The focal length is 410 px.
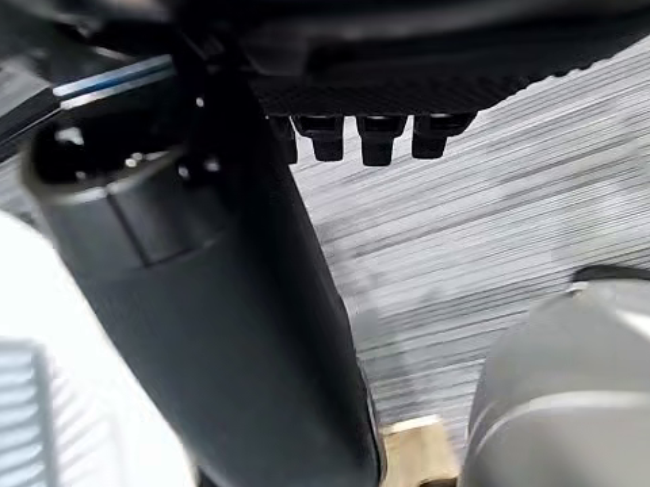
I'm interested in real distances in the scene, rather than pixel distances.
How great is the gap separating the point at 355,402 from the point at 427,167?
2.232 ft

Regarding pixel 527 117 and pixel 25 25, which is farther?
pixel 527 117

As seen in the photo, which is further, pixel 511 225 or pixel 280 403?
pixel 511 225

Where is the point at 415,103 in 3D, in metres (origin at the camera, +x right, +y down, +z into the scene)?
(0.017, -0.027, 0.078)

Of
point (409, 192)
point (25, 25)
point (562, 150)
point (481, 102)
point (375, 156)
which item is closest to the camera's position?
point (25, 25)

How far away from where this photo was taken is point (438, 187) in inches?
27.57

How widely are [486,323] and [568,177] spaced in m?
0.258

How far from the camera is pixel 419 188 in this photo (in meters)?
0.714

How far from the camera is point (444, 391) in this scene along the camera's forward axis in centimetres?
66.0

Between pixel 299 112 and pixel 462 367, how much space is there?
654 mm

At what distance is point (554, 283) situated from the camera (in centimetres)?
60.3

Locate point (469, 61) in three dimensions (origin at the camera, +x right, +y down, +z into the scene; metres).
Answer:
(0.021, -0.027, 0.059)

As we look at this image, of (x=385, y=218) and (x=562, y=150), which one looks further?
(x=385, y=218)

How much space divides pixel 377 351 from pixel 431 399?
0.118 m

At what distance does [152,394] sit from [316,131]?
8.9 centimetres

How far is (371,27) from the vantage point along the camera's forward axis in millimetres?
52

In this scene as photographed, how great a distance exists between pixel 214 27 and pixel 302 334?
0.146 ft

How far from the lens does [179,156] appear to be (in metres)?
0.050

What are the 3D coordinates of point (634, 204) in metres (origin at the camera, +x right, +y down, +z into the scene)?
(0.431, -0.054, 0.544)

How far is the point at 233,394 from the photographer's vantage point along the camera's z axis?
0.211ft

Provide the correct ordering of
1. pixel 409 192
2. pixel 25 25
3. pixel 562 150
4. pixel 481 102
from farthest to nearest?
1. pixel 409 192
2. pixel 562 150
3. pixel 481 102
4. pixel 25 25

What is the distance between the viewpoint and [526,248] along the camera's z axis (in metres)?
0.631

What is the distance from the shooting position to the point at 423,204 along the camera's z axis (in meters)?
0.707
